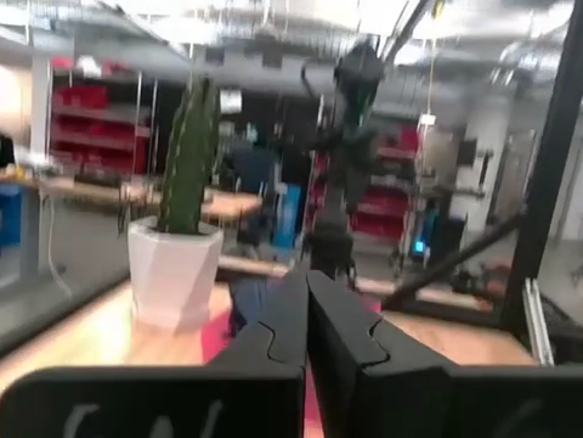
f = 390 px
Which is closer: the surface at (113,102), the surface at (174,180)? The surface at (174,180).
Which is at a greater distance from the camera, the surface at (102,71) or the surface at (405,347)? The surface at (102,71).
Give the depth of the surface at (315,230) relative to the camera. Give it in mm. 758 mm.
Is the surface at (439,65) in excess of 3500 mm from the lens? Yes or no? Yes.
